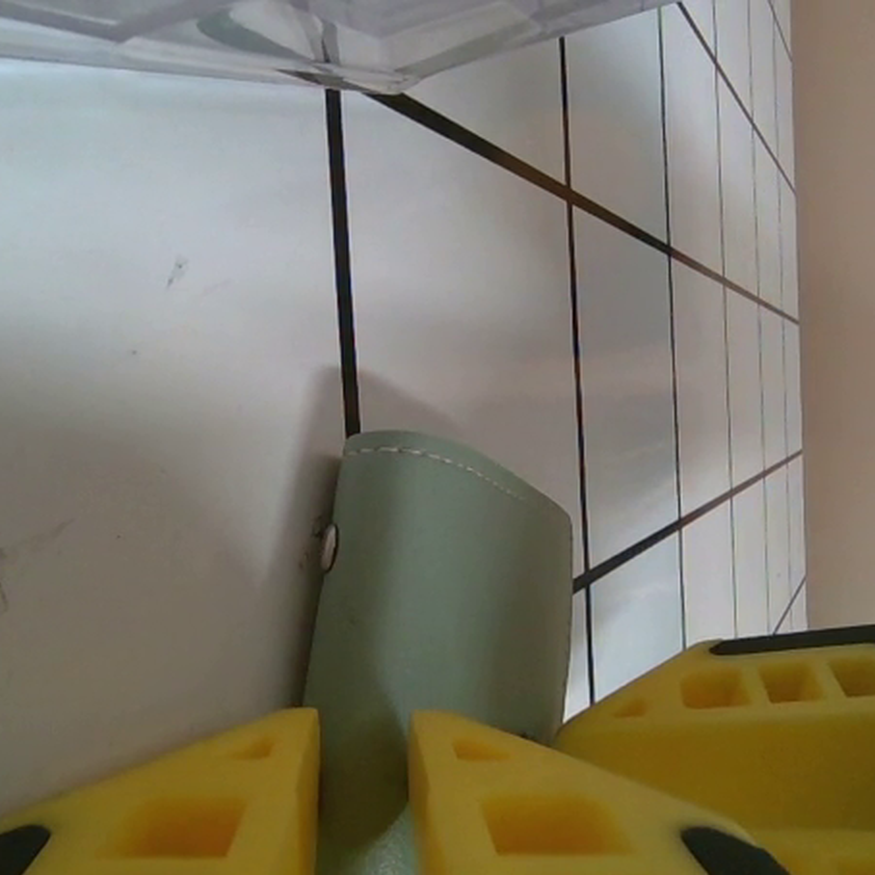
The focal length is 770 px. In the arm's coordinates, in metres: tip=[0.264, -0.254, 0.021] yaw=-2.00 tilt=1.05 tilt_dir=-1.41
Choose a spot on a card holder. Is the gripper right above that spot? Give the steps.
Card holder: at (446, 579)
Spot straight below the gripper: (361, 744)
Offset right in the image ≈ 0.015 m
Offset up in the image ≈ 0.019 m
Image right, in the arm's axes = (cos(yaw), sin(yaw)) = (cos(-2.00), sin(-2.00)) = (-0.416, -0.909)
Image up, in the arm's axes = (-sin(yaw), cos(yaw)) = (0.909, -0.416)
Move = offset right × image right + offset up × image up = 0.015 × (-0.416, -0.909) + 0.019 × (0.909, -0.416) = (0.011, -0.022) m
Goal = tip + move = (0.264, -0.254) + (0.011, -0.022) = (0.275, -0.276) m
Distance to move = √(0.011² + (-0.022)²) = 0.025 m
Lined up (within 0.02 m)? 0.025 ≥ 0.02, so no
